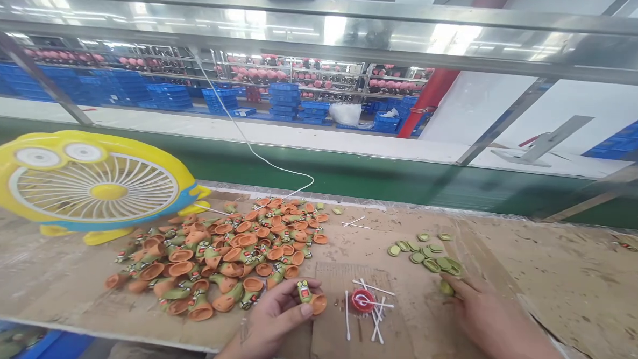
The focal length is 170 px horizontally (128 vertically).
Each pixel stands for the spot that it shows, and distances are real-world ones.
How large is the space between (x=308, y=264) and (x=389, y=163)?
67.1 centimetres

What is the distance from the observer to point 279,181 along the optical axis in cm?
61.0

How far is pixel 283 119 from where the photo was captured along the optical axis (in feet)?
11.100

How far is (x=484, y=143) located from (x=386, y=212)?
0.682 meters

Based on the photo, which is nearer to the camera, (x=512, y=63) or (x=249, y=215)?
(x=249, y=215)

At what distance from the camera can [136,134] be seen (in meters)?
0.821

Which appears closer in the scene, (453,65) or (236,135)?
(453,65)

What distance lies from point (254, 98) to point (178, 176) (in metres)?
5.739

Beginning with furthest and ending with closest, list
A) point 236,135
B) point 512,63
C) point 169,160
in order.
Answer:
point 236,135 → point 512,63 → point 169,160

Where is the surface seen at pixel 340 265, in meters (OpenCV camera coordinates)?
(0.045, 0.242, 0.346)

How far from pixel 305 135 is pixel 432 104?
1.389 meters

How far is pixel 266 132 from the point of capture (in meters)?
1.044

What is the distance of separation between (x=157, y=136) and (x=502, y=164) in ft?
5.967

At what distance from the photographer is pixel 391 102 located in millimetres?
5622

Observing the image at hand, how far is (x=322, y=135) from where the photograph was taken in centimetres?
106.2

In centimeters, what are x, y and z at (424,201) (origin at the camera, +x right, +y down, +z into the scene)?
(59.8, 17.0, 95.7)

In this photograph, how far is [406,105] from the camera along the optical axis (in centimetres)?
325.4

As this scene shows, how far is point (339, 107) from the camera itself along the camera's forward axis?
11.456 ft

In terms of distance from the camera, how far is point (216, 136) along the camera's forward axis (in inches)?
35.80

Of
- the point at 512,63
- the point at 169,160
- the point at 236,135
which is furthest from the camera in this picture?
the point at 236,135

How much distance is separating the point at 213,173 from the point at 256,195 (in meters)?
0.247

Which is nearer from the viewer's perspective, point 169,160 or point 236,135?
point 169,160

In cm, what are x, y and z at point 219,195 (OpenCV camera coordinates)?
(-30.9, 6.8, 51.2)
